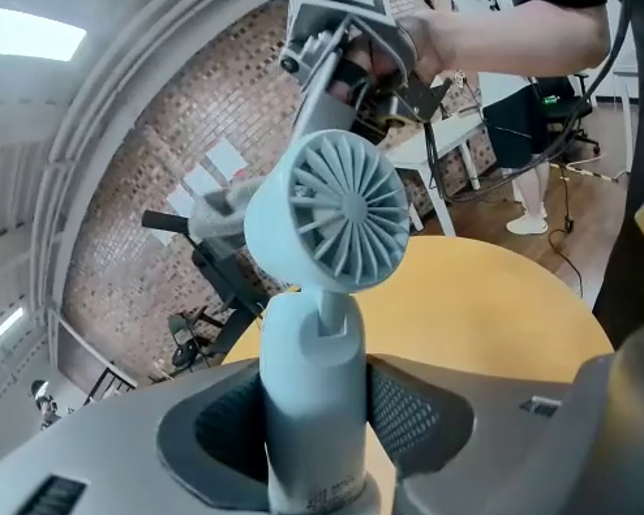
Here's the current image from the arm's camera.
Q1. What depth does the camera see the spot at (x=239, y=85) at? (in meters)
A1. Around 1.10 meters.

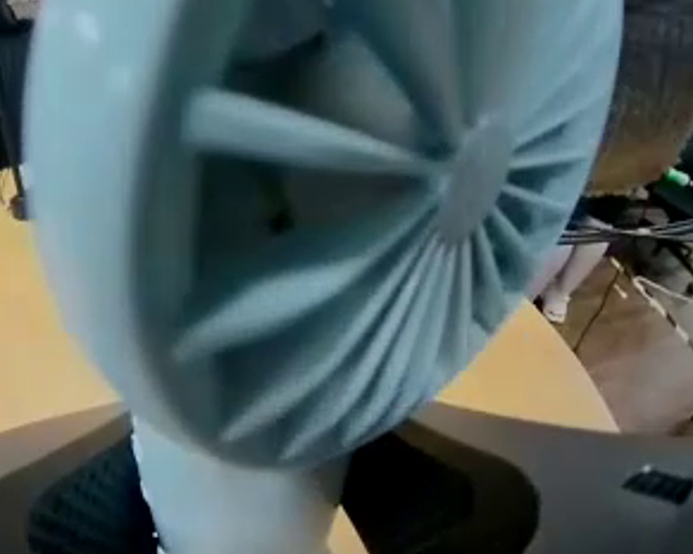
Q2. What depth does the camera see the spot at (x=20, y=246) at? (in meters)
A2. Around 0.31 meters.

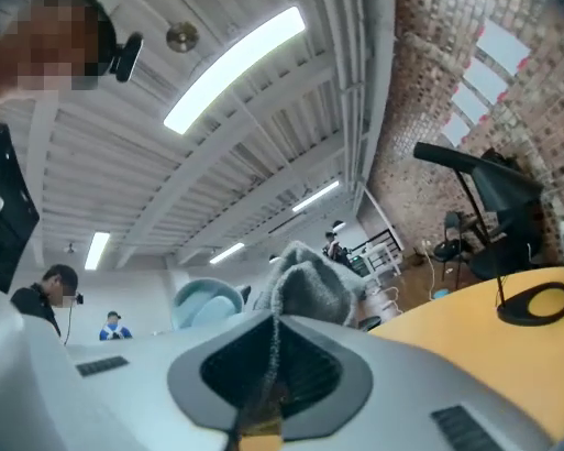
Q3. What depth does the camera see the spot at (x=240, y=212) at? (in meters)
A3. Around 3.42 meters.

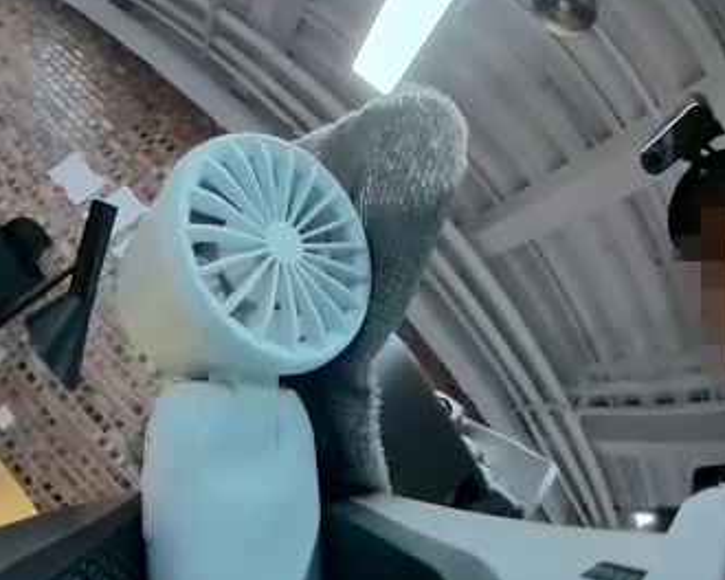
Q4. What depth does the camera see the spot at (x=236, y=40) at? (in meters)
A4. Around 1.58 meters.

